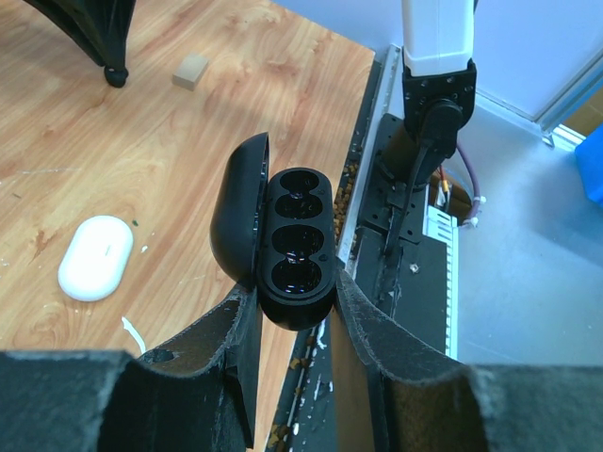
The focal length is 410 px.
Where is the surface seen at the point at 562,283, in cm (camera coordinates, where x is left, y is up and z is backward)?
(-30.5, -6.8, -47.1)

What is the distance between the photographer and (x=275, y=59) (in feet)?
1.755

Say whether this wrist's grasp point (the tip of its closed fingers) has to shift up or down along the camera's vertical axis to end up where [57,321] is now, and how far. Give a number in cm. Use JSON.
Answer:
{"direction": "down", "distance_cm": 4.5}

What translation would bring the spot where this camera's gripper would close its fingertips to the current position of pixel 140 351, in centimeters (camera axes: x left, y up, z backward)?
(10.8, -6.7, -12.6)

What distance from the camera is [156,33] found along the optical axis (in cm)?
48.1

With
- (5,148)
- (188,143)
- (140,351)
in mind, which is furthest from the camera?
(188,143)

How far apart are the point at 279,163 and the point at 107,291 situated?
21.4cm

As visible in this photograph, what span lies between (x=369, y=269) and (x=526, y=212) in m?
0.280

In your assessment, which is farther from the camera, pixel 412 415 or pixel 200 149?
pixel 200 149

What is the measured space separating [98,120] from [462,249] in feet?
1.286

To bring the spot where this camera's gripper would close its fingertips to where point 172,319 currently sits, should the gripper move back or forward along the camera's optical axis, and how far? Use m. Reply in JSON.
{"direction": "forward", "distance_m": 0.146}

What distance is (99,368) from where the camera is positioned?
0.034m

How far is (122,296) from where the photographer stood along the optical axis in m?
0.292

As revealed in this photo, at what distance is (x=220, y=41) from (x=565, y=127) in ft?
2.015

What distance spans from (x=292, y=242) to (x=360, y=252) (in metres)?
0.267

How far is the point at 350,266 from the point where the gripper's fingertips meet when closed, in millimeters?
237

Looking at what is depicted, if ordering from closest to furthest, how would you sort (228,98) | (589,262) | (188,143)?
(188,143) → (228,98) → (589,262)

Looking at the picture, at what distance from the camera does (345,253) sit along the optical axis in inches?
15.27

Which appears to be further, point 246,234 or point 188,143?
point 188,143

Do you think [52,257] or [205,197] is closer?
[52,257]

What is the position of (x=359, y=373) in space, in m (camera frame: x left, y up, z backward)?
(-0.011, -0.028, -0.077)

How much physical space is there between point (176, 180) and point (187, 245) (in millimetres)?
69

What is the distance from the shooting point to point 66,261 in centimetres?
27.4

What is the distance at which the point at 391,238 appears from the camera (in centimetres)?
41.0

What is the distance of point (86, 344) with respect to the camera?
266mm

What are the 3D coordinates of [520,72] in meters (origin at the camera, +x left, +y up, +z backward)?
(-0.352, 0.247, -0.653)

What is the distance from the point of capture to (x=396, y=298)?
0.372 m
